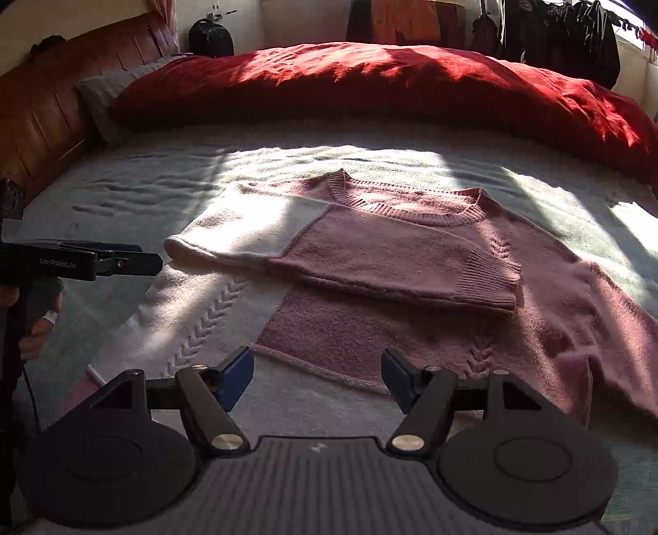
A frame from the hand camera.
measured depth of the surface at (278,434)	19.3 centimeters
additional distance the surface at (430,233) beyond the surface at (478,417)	13.1 centimeters
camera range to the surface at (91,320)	29.3 centimeters
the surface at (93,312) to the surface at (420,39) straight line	176.5 centimeters
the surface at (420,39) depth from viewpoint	116.3 centimeters
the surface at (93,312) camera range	30.1 centimeters
